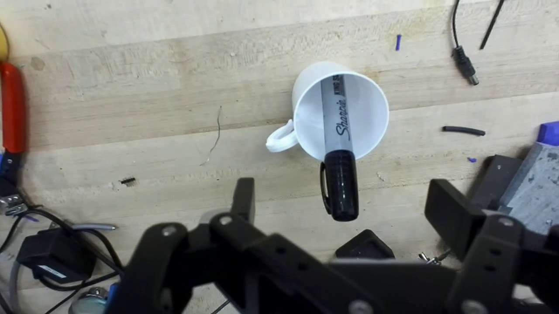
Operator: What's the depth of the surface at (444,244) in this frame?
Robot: 16.1 in
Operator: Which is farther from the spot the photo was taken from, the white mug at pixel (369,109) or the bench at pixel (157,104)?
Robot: The bench
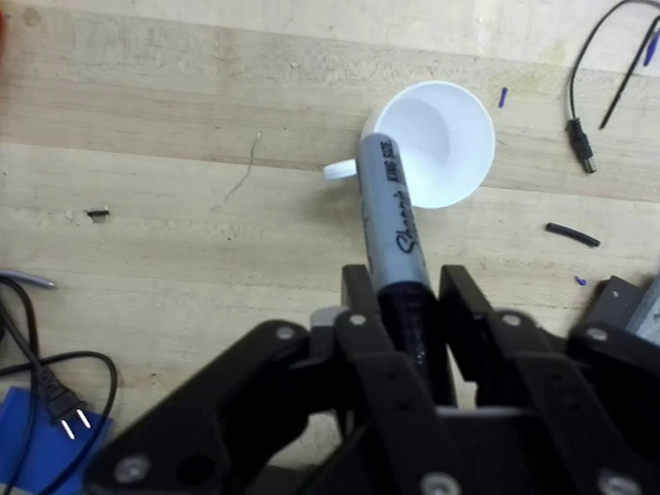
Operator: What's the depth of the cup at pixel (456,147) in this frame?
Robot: 12.6 in
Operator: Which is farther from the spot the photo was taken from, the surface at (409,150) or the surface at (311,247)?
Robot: The surface at (311,247)
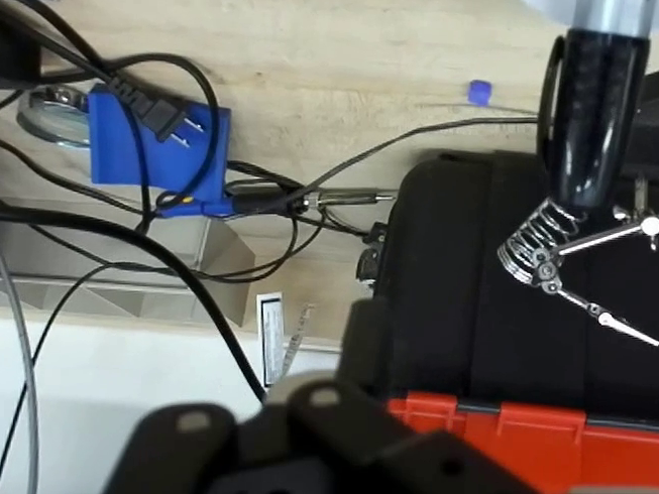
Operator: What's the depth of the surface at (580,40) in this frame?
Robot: 7.5 in
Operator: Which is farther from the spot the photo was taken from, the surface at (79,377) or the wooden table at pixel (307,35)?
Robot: The surface at (79,377)
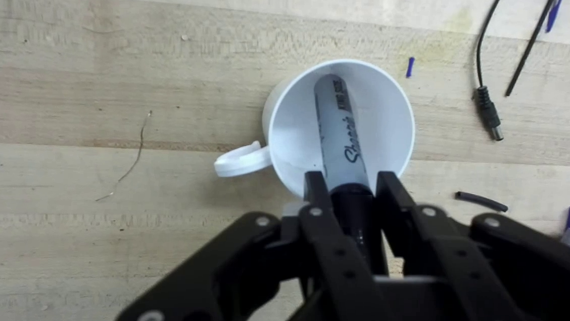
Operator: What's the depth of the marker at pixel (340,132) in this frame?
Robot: 7.6 in
